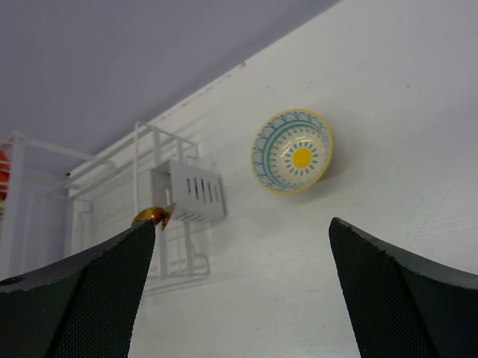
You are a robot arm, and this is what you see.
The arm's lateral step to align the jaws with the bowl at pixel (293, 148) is 7 cm right.
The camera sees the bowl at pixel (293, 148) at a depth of 45 cm.
